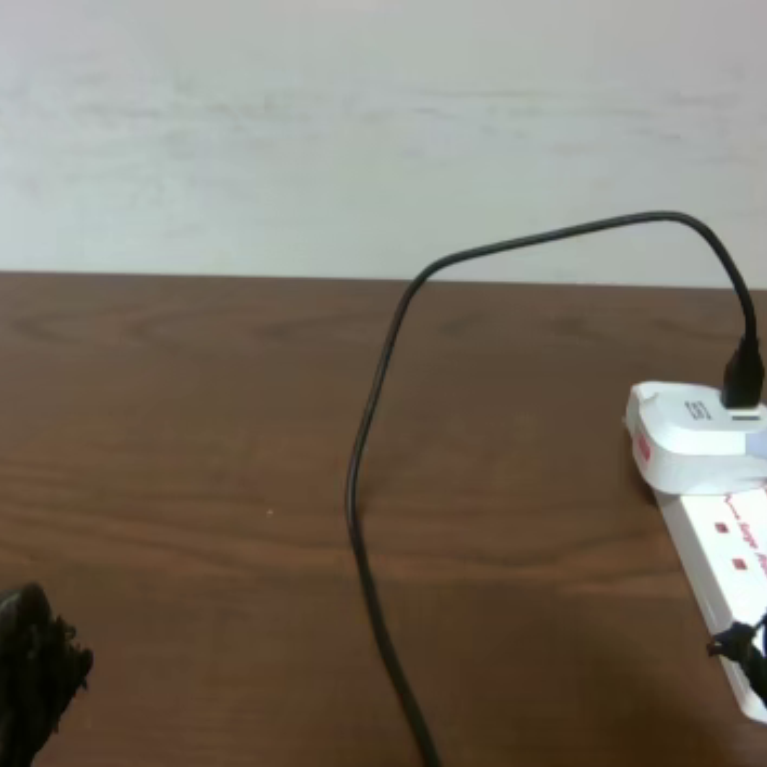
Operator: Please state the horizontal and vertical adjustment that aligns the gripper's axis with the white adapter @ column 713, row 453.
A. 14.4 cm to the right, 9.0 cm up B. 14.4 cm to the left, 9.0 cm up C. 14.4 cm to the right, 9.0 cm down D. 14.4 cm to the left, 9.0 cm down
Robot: C
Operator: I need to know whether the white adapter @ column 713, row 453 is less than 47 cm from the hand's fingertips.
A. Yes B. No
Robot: A
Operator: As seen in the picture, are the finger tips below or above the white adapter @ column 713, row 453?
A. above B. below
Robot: B
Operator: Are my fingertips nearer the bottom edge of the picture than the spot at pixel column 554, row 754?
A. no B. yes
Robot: A
